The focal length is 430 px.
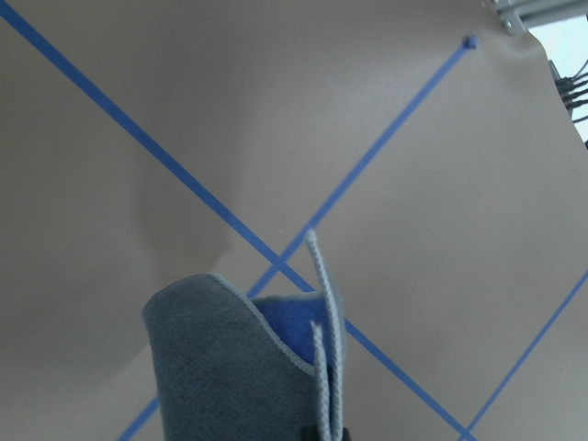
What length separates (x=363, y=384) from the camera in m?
0.512

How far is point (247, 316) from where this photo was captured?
0.250 meters

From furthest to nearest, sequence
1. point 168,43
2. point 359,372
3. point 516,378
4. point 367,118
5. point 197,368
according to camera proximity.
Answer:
point 516,378 > point 359,372 > point 367,118 > point 168,43 > point 197,368

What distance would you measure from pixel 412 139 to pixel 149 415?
395mm

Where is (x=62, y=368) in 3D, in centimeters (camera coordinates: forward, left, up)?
(37.7, 20.6, -12.9)

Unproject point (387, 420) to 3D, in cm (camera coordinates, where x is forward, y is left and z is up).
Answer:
(53.7, -11.7, -24.8)

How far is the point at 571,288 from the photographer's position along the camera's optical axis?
2.064 feet

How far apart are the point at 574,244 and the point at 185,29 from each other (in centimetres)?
58.9

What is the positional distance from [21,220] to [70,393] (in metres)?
0.162

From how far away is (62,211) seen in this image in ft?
1.163

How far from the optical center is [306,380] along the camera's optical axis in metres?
0.194

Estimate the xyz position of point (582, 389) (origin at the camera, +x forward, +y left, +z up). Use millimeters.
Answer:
(690, -469, -270)

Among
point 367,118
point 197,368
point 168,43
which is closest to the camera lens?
point 197,368

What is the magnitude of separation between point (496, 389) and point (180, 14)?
0.615 meters

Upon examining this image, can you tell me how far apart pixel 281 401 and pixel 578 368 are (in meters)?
0.681

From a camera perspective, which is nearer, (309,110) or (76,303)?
(76,303)

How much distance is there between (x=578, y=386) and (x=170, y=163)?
2.353 feet

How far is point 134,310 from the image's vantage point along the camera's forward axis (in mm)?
393

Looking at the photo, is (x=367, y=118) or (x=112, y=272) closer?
(x=112, y=272)

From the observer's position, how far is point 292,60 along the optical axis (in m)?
0.405

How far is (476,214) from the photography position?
0.530 metres

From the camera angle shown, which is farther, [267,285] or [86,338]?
[267,285]

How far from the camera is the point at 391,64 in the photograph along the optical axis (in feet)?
1.463
